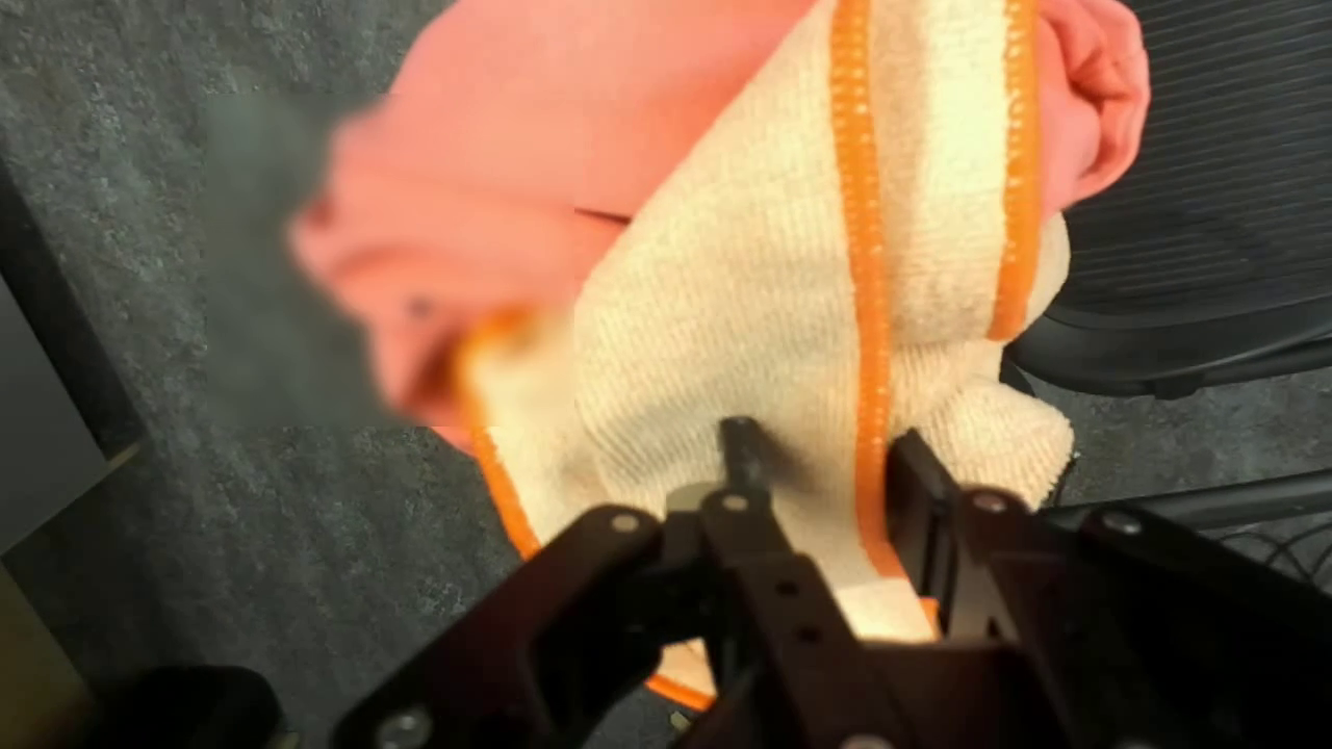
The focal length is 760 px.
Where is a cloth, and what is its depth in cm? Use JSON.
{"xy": [835, 261], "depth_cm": 13.3}
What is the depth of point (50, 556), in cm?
162.4
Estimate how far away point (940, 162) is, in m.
0.132
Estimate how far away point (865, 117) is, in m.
0.125
